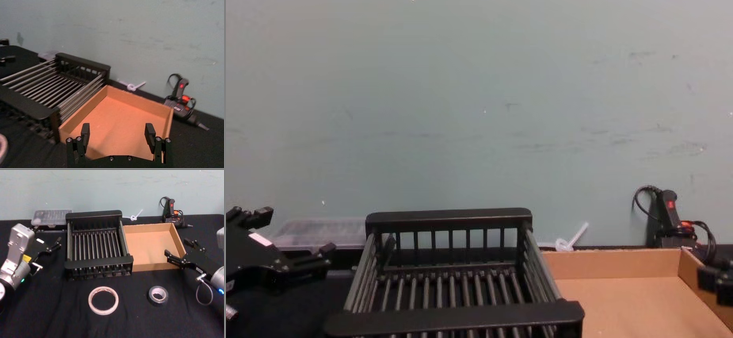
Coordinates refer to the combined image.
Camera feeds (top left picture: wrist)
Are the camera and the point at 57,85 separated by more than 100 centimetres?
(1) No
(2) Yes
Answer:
(1)
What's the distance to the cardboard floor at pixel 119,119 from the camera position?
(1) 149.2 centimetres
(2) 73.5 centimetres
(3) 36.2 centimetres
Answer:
(3)
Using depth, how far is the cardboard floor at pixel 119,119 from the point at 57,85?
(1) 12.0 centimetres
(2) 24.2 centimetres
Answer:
(2)
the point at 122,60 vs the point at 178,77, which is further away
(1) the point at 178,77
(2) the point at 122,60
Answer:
(2)
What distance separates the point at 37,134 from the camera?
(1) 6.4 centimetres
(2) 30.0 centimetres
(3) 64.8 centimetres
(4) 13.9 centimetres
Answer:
(2)
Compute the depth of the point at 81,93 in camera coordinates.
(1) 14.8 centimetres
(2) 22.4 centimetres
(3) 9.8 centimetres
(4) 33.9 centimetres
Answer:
(4)
